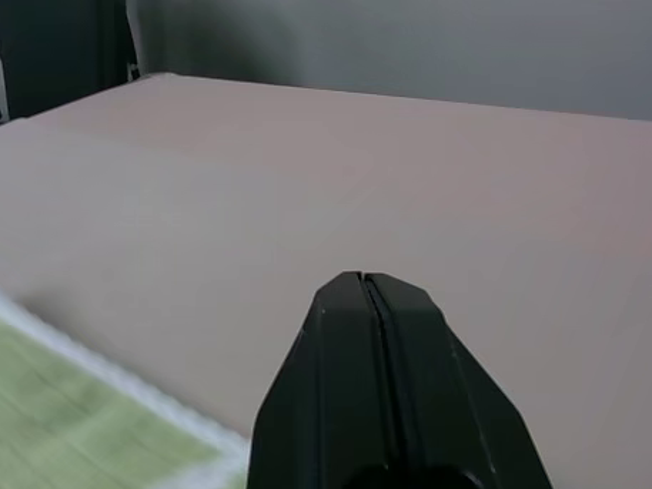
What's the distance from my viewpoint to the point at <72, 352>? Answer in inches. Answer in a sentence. The point at <72, 352> is at a depth of 10.1 in.
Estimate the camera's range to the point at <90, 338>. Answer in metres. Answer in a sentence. Looking through the camera, the point at <90, 338> is about 0.266 m away.
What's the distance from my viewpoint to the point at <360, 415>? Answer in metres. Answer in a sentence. From where the picture was taken, the point at <360, 415> is about 0.061 m away.
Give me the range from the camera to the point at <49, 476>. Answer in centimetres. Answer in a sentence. Seen from the camera, the point at <49, 476> lies at a depth of 19.7 cm.
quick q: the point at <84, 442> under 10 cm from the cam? no
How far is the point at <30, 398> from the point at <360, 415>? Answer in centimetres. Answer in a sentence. distance from the point at <30, 398> to the point at <360, 415> is roughly 21.9 cm
